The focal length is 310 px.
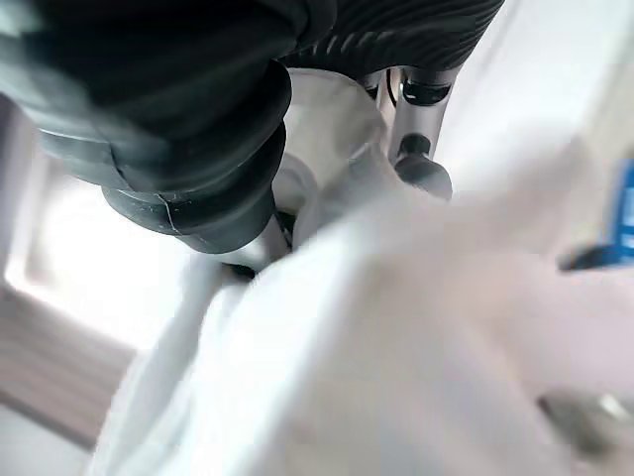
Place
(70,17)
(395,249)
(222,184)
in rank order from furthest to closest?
(395,249) > (222,184) > (70,17)

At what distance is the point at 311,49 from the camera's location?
3.73 inches

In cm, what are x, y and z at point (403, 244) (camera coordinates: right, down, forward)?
(3.2, -0.3, 9.8)

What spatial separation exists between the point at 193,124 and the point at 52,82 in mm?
20

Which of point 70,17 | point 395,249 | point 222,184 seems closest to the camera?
point 70,17

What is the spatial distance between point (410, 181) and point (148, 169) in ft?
0.357

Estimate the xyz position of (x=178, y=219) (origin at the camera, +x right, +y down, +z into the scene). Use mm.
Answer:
(-27, -7, 69)

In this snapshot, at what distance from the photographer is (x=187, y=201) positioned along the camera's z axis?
6.9cm

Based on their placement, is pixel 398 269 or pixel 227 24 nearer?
pixel 227 24

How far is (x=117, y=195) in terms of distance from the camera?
0.070 metres

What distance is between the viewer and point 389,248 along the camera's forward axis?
9.6 centimetres

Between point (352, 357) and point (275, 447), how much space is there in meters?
0.028

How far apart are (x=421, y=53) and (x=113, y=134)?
92 mm

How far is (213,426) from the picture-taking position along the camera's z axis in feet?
0.261

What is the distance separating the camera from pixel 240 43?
1.96 inches

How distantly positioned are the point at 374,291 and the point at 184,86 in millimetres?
68

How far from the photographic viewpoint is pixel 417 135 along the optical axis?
139 millimetres

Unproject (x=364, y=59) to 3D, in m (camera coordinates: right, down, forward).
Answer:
(0.020, -0.061, 0.099)

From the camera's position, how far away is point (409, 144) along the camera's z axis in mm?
143

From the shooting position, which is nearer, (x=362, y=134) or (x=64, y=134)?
(x=64, y=134)

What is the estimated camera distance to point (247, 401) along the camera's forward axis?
78 millimetres
